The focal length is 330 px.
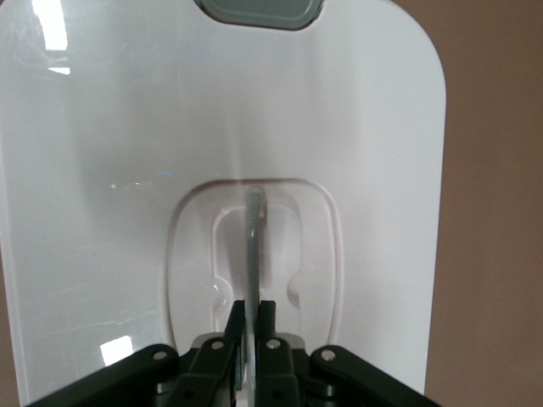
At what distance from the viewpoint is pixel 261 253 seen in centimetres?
17.4

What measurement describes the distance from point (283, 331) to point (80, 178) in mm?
131

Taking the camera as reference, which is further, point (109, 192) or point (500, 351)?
point (500, 351)

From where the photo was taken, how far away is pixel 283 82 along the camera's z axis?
0.164 meters

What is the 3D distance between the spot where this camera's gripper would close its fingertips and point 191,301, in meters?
0.036

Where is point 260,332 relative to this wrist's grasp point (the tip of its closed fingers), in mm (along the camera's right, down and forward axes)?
(5, -12, -34)

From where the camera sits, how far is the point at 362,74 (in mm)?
171

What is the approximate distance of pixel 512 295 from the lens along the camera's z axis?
0.454 m

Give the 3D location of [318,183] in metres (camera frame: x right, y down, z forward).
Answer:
(0.024, -0.013, 0.176)

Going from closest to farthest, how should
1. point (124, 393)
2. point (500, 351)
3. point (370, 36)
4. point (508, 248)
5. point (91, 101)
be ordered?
point (124, 393) < point (91, 101) < point (370, 36) < point (508, 248) < point (500, 351)

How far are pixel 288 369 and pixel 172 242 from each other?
9.3 cm

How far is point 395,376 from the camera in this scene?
202 millimetres

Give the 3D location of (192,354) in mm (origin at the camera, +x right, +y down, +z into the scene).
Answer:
(-30, 54, 120)

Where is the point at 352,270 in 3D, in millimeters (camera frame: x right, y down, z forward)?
(44, 35, 185)

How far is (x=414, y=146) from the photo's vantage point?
18.2 cm

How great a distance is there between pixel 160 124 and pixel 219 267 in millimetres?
77

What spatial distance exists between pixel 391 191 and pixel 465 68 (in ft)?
0.937

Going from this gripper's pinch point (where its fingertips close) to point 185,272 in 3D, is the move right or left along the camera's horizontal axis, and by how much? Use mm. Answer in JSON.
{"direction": "left", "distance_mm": 35}

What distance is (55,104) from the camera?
144 mm

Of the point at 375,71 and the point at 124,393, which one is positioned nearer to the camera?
the point at 124,393

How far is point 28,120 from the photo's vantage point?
0.468 feet

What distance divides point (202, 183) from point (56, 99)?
73 mm

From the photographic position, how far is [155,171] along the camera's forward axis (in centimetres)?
15.9

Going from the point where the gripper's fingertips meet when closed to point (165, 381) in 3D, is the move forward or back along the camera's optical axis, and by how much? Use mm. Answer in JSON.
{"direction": "back", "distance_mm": 58}

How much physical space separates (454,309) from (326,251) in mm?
391

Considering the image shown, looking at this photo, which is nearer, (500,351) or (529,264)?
(529,264)

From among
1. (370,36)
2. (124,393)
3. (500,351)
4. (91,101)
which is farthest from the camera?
(500,351)
